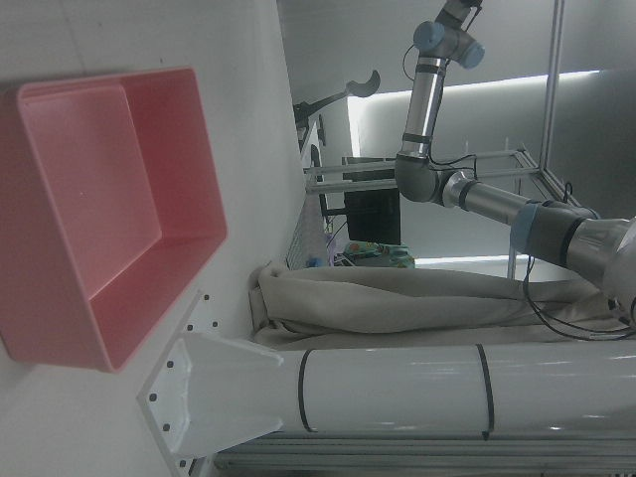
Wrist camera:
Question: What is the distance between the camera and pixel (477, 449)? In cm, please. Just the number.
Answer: 73.9

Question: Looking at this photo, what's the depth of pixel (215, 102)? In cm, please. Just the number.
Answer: 94.3

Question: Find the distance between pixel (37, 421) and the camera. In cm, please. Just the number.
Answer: 43.0

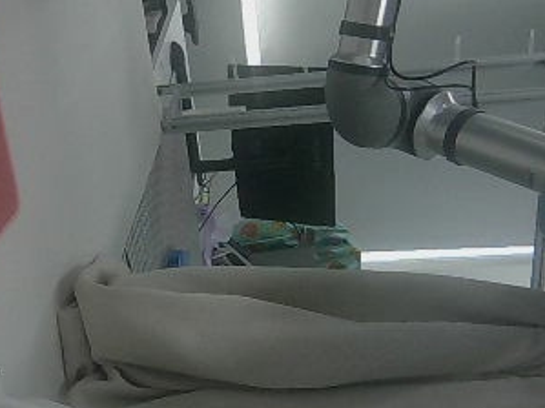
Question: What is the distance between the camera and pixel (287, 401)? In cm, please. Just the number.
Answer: 104.7

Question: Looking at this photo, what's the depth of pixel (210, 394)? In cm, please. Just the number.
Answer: 105.7

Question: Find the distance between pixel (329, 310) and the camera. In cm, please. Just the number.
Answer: 112.0

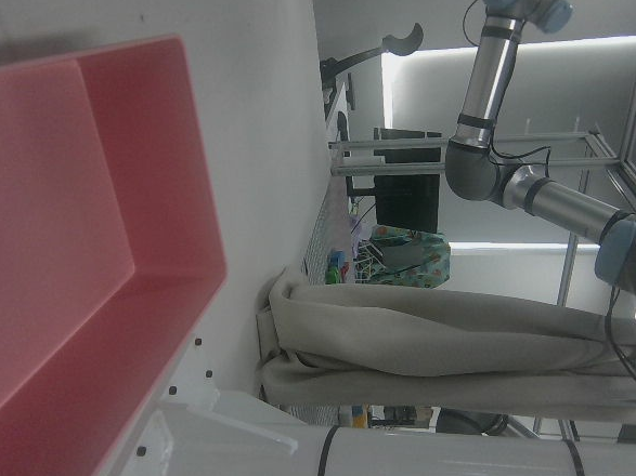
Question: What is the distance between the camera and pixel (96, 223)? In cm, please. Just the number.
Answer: 47.4

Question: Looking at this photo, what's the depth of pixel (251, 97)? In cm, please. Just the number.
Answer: 91.8

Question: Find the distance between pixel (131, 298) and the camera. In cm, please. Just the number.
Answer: 49.3

